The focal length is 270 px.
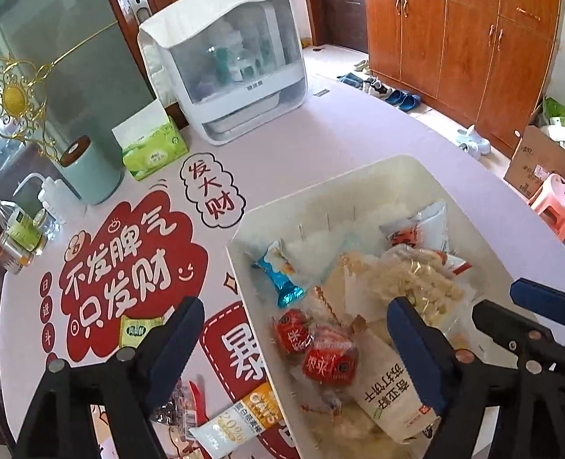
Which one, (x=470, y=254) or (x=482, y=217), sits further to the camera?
(x=482, y=217)

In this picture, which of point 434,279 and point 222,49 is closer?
point 434,279

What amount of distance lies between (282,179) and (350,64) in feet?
7.776

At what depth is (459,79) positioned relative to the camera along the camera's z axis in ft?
4.030

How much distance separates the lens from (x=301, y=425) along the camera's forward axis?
0.602 feet

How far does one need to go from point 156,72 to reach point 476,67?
166.6 cm

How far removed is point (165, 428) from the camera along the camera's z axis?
0.240 meters

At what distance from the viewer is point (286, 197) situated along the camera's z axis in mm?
286

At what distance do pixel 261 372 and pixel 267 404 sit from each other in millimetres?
43

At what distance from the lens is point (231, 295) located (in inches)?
12.98

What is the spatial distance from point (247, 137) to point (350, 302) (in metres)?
0.382

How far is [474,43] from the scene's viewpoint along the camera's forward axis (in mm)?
967

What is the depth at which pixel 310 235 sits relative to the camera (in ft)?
1.138

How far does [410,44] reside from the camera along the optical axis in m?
1.370

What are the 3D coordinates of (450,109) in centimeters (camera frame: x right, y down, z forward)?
(113.8, -82.3, 143.6)

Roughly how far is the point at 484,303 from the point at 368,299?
0.145m

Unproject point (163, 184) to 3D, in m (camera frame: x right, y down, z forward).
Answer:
(-0.231, -0.087, 0.482)

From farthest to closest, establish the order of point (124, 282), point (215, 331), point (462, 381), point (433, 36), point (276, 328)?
1. point (433, 36)
2. point (124, 282)
3. point (215, 331)
4. point (276, 328)
5. point (462, 381)

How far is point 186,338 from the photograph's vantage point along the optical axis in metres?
0.092

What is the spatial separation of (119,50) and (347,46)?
2821mm

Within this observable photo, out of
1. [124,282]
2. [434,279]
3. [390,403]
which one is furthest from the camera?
[124,282]

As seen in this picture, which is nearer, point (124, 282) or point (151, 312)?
point (151, 312)

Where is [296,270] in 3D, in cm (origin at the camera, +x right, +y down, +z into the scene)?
(1.6, 4.7, 30.6)
